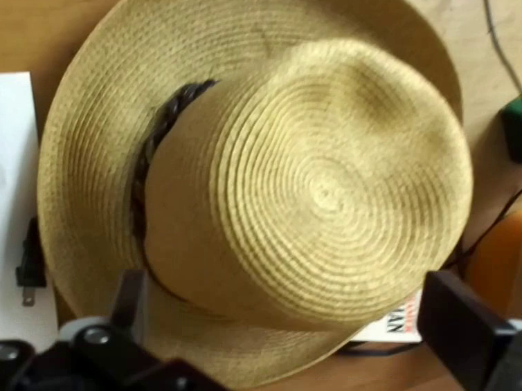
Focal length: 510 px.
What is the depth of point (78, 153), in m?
0.32
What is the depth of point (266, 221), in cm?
24.5
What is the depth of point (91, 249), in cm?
33.0
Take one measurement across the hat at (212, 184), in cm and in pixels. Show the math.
Real size ≈ 25.0 cm
Edge pixels: (38, 184), (471, 184)
Size in pixels = 471 − 38 = 433 px
